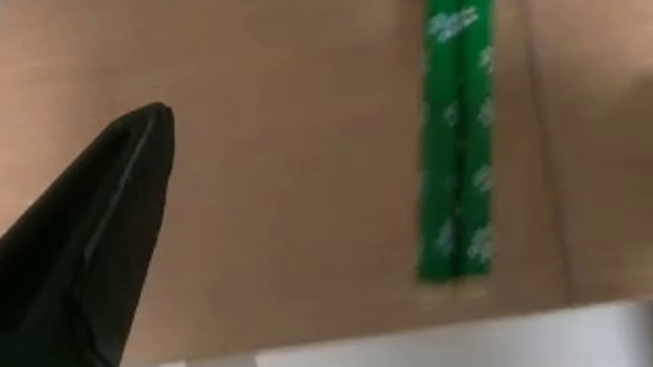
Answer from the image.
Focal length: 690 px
> Please report the distance between the lens and the chopsticks seen at (462, 84). [metres] Leave out the unit.
0.153
> Of the two, the spot at (477, 288) and the spot at (72, 7), which is closest to the camera?
spot at (477, 288)
> camera to the spot at (332, 187) distance pls
[metres] Leave out the unit.
0.168
> distance the spot at (376, 160) and the chopsticks seen at (462, 84)
[metres] Leave out the unit.
0.028
> Let me know the depth of the spot at (38, 168). [metres] Leave out the unit.
0.184
> I need to know: is the spot at (402, 84) over 0.1 m from the camera?
Yes.
